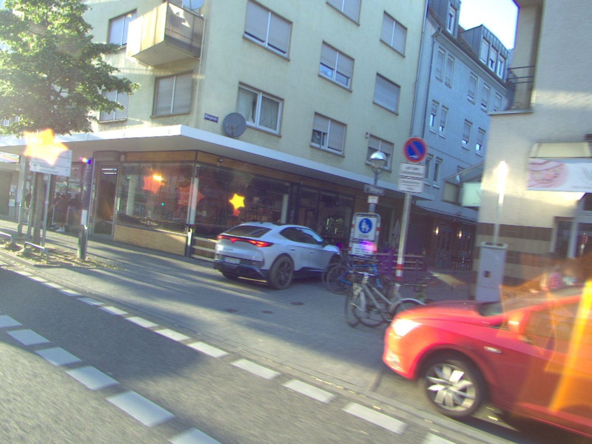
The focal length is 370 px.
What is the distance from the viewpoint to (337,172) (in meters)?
14.9

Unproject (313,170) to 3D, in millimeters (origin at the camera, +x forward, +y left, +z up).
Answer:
(14365, -665, 1926)

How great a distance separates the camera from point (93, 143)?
13764 millimetres

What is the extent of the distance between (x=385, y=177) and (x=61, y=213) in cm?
1613

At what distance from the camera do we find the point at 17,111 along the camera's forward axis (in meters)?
9.51

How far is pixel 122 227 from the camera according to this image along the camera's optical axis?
48.4 feet

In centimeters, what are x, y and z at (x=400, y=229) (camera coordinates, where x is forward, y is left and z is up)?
(2105, -598, -40)

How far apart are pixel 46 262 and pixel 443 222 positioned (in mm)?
26121

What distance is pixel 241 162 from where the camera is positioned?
45.7 feet

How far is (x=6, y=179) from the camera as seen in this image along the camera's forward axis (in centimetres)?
2368

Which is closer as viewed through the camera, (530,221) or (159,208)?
(530,221)

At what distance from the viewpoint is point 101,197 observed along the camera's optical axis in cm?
1671

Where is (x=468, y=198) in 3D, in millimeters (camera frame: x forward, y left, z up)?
(9568, -4430, 566)

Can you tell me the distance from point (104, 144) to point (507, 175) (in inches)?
519

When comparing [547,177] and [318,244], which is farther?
[318,244]

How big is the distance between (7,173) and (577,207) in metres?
29.7

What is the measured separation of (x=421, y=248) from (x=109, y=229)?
1840cm

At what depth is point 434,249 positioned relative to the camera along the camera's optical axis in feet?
78.9

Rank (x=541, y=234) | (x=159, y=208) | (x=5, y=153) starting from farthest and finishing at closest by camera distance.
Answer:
(x=5, y=153) → (x=159, y=208) → (x=541, y=234)

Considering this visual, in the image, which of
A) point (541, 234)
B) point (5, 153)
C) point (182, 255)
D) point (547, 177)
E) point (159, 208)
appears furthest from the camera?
point (5, 153)

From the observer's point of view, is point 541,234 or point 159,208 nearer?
point 541,234

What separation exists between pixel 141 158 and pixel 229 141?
16.2 ft

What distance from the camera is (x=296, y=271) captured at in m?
9.47
